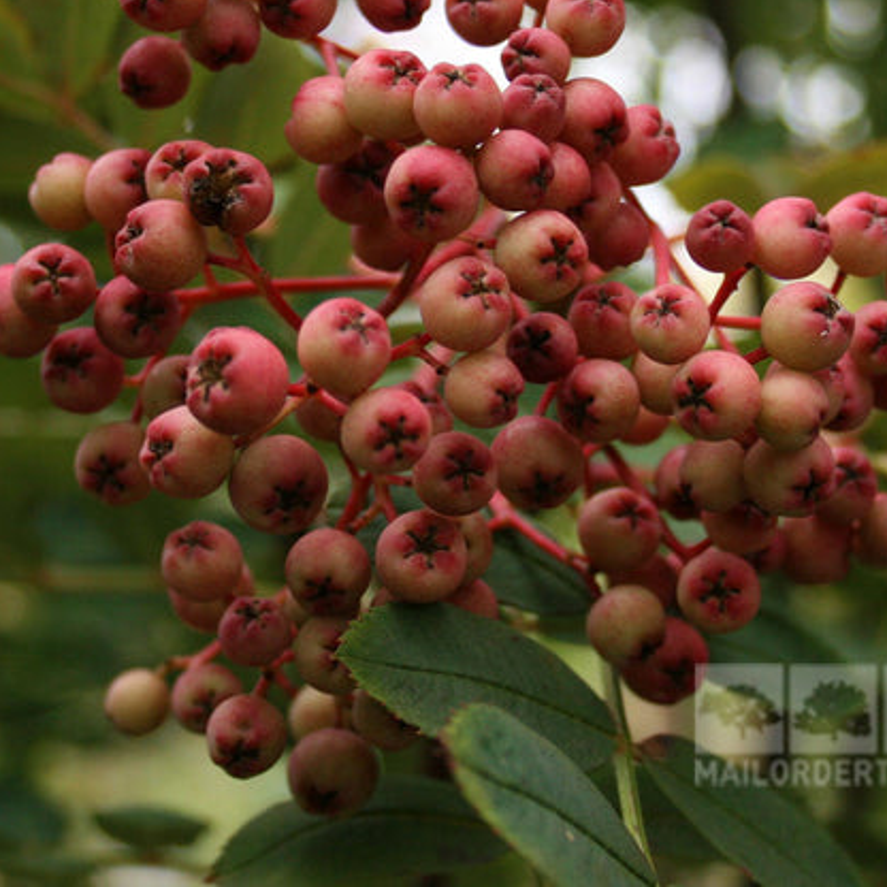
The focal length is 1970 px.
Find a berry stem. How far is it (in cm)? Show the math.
Pixel: (625, 762)
Edges: (602, 659), (649, 864)
Apparent size = sqrt((649 - 602)^2 + (864 - 659)^2) = 210 px
True size ≈ 2.0 cm
Depth = focal length * true size / apparent size = 1970 * 2.0 / 210 = 18.8 cm
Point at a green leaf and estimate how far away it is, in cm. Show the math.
Pixel: (474, 672)
Edges: (348, 632), (615, 728)
Apparent size = sqrt((615 - 348)^2 + (728 - 632)^2) = 284 px
True size ≈ 2.6 cm
Depth = focal length * true size / apparent size = 1970 * 2.6 / 284 = 18.0 cm
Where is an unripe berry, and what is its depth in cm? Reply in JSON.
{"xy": [235, 380], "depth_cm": 17.5}
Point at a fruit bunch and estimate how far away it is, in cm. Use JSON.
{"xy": [482, 350], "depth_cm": 18.6}
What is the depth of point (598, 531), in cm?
19.4
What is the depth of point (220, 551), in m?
0.191
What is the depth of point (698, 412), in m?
0.183
